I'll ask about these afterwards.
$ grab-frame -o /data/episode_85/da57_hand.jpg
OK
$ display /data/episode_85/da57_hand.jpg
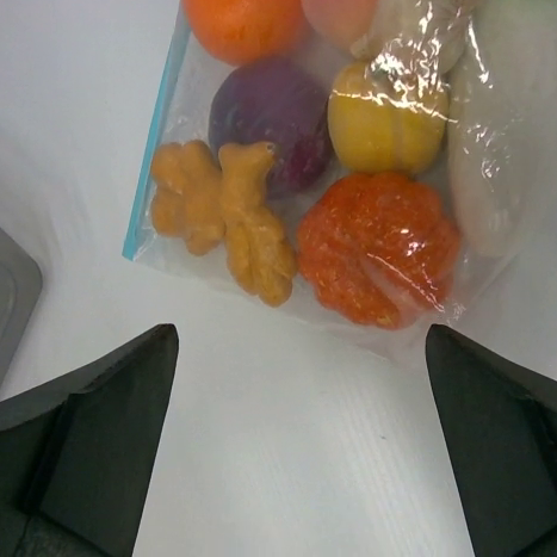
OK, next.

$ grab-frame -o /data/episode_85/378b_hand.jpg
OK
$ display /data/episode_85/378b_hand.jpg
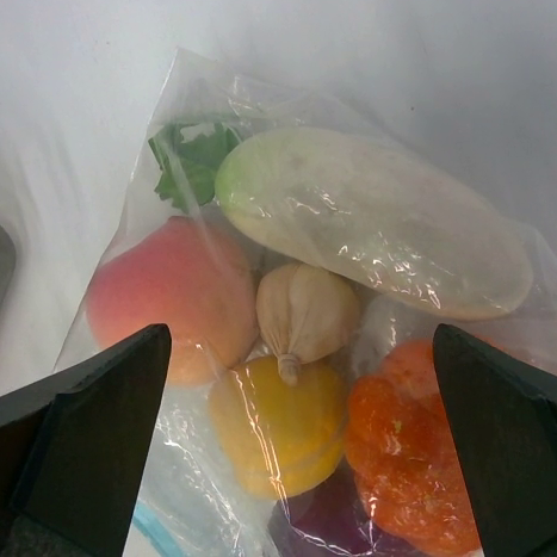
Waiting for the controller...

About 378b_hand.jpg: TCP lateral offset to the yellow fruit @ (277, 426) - 0.9 cm left
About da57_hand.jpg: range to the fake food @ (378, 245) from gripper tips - 7.9 cm
